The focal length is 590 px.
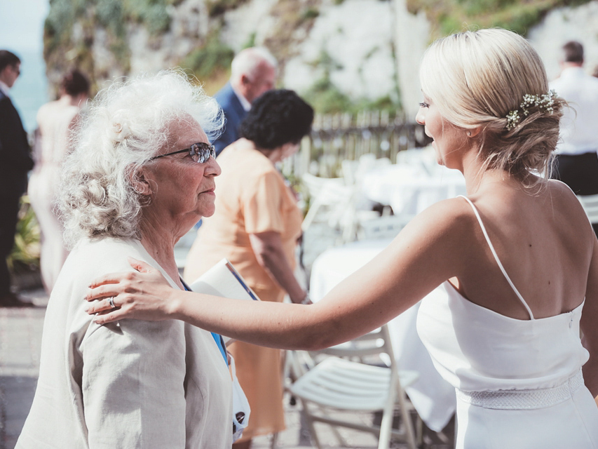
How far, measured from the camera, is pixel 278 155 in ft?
10.2

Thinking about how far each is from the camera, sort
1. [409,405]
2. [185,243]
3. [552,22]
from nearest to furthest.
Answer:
[409,405]
[185,243]
[552,22]

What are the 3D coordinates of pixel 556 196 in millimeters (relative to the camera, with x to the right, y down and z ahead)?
(673, -74, 1528)

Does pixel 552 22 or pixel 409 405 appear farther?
pixel 552 22

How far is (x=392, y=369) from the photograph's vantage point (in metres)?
2.81

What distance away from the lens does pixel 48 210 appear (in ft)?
17.8

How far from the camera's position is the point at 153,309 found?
1.32m

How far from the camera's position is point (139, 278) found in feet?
4.47

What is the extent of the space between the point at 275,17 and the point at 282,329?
1876cm

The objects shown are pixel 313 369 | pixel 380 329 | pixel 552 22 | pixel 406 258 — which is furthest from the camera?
pixel 552 22

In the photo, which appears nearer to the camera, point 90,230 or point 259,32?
point 90,230

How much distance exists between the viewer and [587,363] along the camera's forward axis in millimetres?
1751

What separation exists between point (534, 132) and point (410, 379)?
203cm

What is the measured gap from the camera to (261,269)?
294 centimetres

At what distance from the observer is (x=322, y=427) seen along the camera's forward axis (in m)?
3.68

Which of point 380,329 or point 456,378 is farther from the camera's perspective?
point 380,329

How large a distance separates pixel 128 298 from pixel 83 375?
0.21m

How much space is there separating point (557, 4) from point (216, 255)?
1431 centimetres

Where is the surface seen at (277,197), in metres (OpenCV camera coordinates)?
(-0.10, -0.13, 2.86)

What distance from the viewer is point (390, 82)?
17.5 metres

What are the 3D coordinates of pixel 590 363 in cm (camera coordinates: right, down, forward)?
(87, 41, 174)

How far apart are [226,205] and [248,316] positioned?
1515 millimetres

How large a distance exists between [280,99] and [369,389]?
159cm
